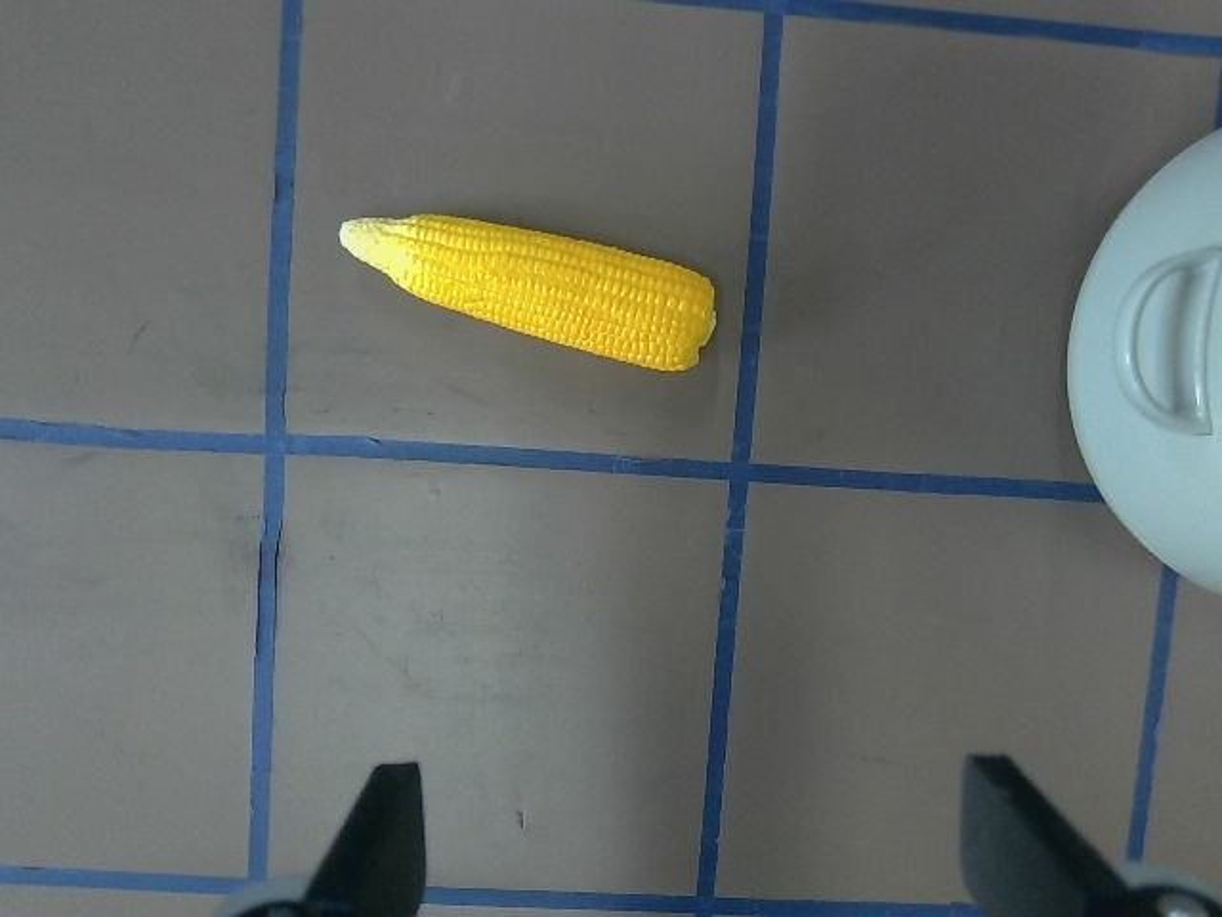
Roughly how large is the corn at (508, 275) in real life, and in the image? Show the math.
Real size ≈ 18.2 cm
Endpoints: (340, 231), (711, 329)
Size in pixels = sqrt((711 - 340)^2 + (329 - 231)^2) = 384 px
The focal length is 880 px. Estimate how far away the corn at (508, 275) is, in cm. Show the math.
Distance = focal length * real size / size in pixels = 880 * 18.2 / 384 = 41.7 cm
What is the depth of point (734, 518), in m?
0.464
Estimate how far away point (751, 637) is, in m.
0.470
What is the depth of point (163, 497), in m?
0.449
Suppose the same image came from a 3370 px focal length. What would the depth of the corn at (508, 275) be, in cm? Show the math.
Distance = focal length * real size / size in pixels = 3370 * 18.2 / 384 = 159.7 cm
